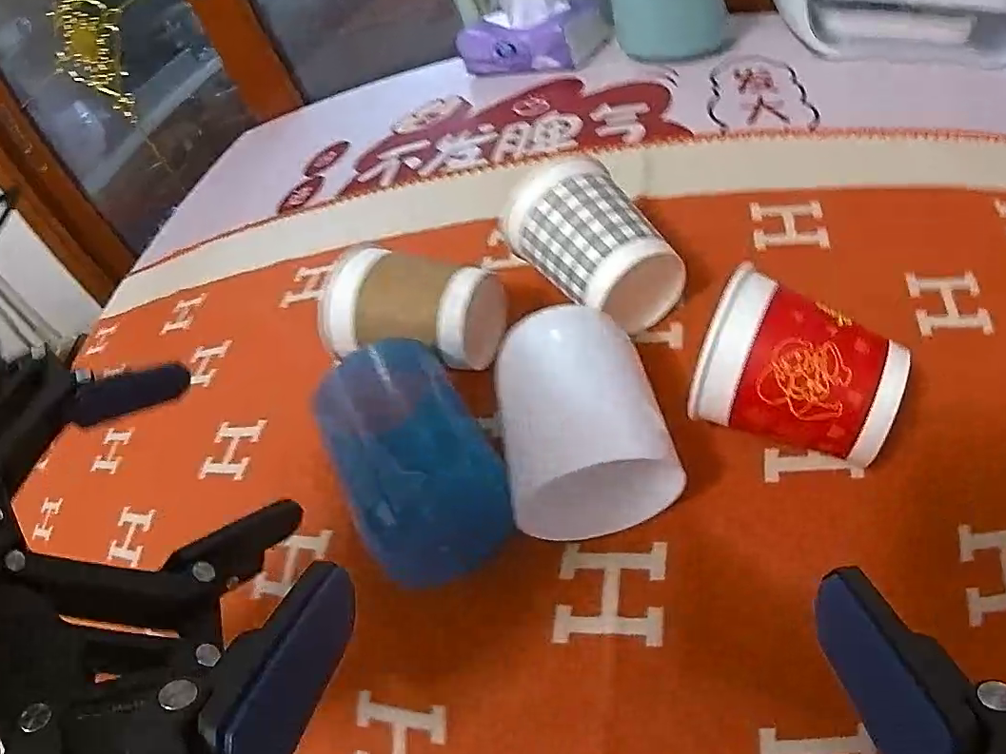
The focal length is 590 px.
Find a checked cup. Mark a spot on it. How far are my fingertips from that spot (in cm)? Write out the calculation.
Where the fingertips would meet: at (587, 576), depth ≈ 12.9 cm
Checked cup: at (592, 241), depth ≈ 27.3 cm
Ahead = object depth - fingertip depth = 27.3 - 12.9 = 14.4 cm
Right of the fingertips ≈ 0.3 cm
Down from the fingertips ≈ -12.0 cm
Straight-line distance = √(ahead² + right² + down²) = √(14.4² + 0.3² + (-12.0)²) = 18.7 cm
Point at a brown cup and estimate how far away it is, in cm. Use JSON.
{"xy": [410, 309], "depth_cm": 28.0}
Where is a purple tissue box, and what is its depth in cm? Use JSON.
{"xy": [529, 33], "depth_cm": 50.1}
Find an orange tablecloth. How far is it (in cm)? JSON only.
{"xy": [748, 666], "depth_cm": 20.6}
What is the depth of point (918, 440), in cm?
23.7
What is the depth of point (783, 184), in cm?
35.1
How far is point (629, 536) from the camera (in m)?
0.248
